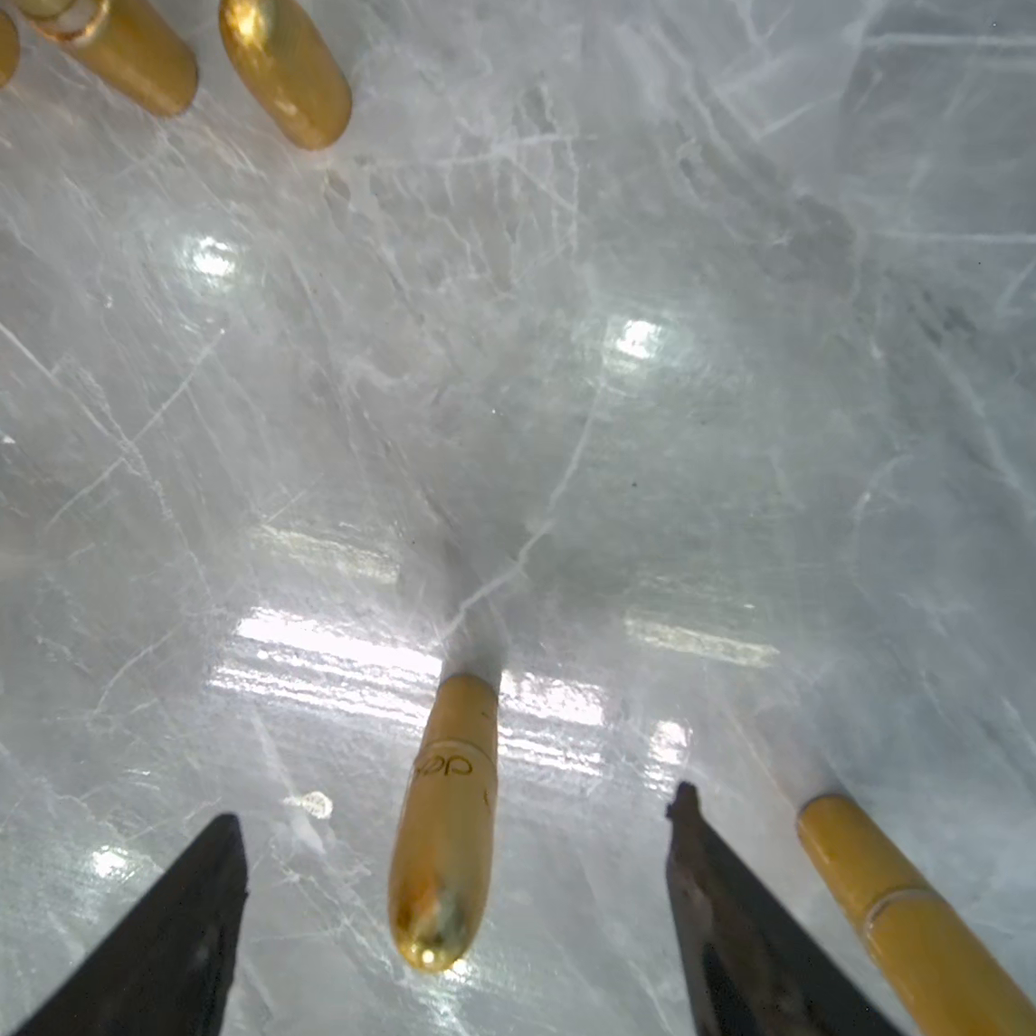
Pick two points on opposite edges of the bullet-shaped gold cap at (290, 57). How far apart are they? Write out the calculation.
True span ≈ 1.9 cm
Opposite edges: (245, 85), (322, 39)
Span in pixels = √((322 − 245)² + (85 − 39)²) = 90 px
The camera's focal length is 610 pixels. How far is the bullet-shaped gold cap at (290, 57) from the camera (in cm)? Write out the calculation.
Depth = focal length × true span ÷ span in pixels = 610 × 1.9 ÷ 90 = 12.9 cm
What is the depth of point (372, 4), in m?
0.146
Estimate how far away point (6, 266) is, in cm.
16.3
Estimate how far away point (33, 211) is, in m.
0.161
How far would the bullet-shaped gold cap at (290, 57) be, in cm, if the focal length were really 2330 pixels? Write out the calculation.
Depth = focal length × true span ÷ span in pixels = 2330 × 1.9 ÷ 90 = 49.2 cm
